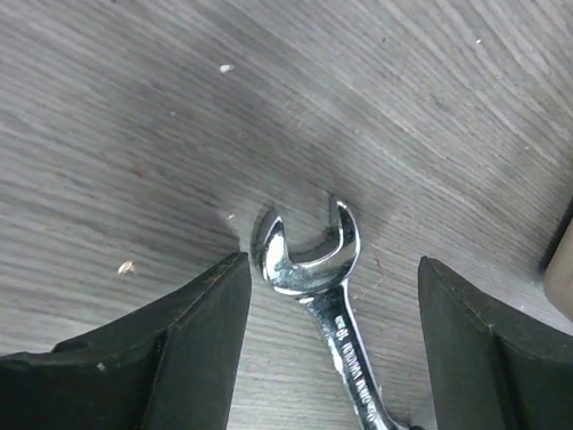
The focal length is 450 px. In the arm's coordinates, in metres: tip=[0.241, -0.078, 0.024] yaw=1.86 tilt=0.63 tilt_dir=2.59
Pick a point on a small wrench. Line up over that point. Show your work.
Small wrench: pixel (317, 282)
Where the gripper would land: (313, 244)
Offset right in the picture ≈ 0.000 m
Offset up in the picture ≈ -0.015 m
Picture right, in the arm's axes = (cos(yaw), sin(yaw)) = (cos(1.86), sin(1.86)) = (-0.285, 0.958)
Picture up, in the arm's axes = (-sin(yaw), cos(yaw)) = (-0.958, -0.285)
Move = offset right * picture right + offset up * picture up = 0.000 * (-0.285, 0.958) + (-0.015) * (-0.958, -0.285) = (0.014, 0.004) m
New position = tip + move = (0.241, -0.078) + (0.014, 0.004) = (0.255, -0.074) m
Length of the move = sqrt(0.014^2 + 0.004^2) = 0.015 m
Already lined up (within 0.02 m)? 0.015 < 0.02, so yes
